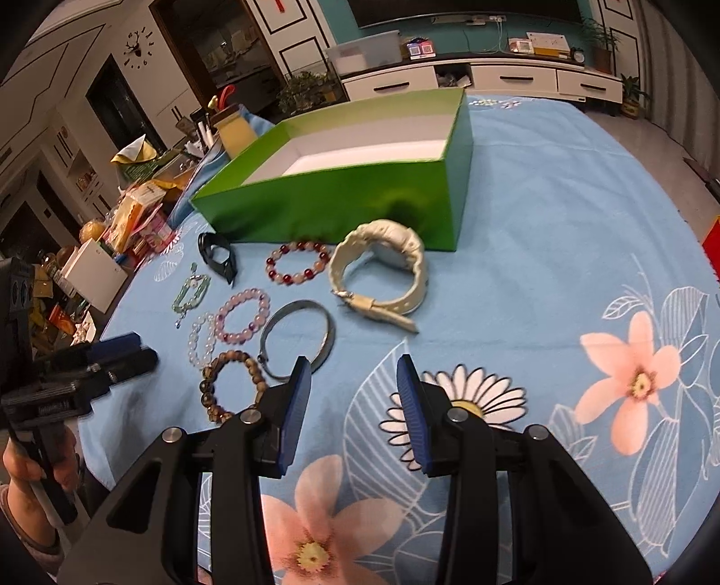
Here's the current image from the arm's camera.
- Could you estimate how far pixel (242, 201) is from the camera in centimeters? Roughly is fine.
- about 23 cm
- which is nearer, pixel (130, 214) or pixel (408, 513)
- pixel (408, 513)
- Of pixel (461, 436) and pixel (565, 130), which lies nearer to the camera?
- pixel (461, 436)
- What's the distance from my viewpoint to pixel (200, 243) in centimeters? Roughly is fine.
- about 28 cm
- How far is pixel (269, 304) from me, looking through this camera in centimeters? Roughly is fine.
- about 22 cm
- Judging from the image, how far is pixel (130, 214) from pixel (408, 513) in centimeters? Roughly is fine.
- about 54 cm
